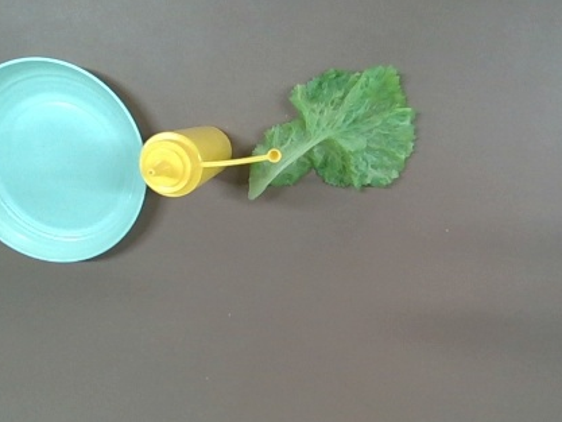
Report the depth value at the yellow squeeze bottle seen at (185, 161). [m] Estimated at 0.379 m.
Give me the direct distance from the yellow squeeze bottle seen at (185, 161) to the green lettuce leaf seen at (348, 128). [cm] It comes to 17.6 cm.
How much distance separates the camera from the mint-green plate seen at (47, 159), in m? The mint-green plate seen at (47, 159) sits about 0.543 m away.
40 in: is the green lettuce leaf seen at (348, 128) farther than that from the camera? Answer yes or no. no
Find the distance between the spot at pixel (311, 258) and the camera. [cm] Somewhere near 53.7 cm.
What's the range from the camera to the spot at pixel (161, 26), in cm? It's about 50.9 cm away.
